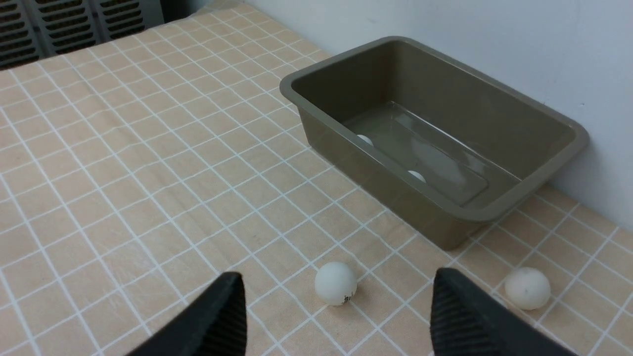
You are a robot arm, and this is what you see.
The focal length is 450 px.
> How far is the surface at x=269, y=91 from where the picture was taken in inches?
27.0 inches
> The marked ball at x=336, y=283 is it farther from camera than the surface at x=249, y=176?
no
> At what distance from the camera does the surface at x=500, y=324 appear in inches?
3.4 inches
